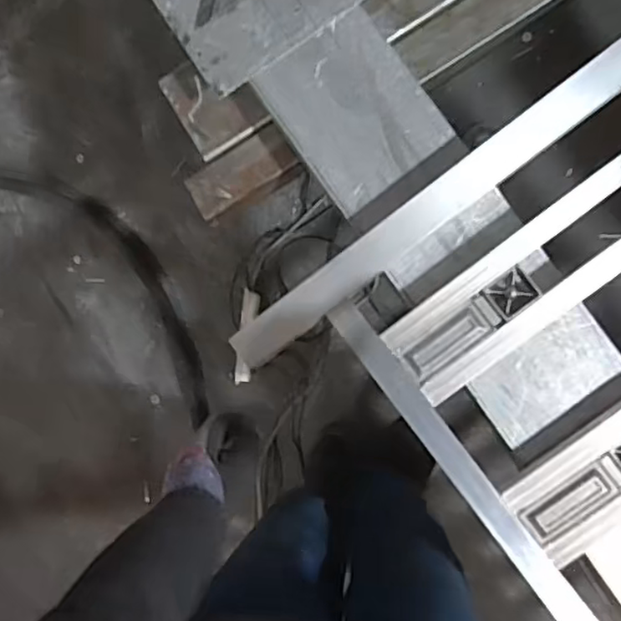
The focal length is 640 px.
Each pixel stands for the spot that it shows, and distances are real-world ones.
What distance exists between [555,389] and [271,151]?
426mm

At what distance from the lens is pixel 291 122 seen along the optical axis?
2.404ft

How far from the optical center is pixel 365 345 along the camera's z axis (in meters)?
0.671

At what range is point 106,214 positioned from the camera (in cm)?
137.2

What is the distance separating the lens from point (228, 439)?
606 mm

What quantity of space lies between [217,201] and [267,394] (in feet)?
2.055

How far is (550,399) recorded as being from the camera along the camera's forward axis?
0.698 m

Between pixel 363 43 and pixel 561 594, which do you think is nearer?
pixel 561 594

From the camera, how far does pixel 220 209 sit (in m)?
0.779

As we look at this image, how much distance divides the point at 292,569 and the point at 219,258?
827mm

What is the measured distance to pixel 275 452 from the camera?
1330 mm

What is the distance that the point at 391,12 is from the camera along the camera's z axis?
0.775 m

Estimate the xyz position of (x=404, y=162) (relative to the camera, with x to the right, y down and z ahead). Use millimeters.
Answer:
(101, -162, 720)

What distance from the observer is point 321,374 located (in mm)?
1342

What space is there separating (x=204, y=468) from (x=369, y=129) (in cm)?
41.2

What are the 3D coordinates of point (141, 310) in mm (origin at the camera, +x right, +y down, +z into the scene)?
(-365, 1, 1368)

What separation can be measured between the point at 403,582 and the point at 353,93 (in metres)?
0.585

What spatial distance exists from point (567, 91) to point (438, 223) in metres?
0.179

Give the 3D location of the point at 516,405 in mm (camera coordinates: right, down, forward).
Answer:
(220, 103, 698)
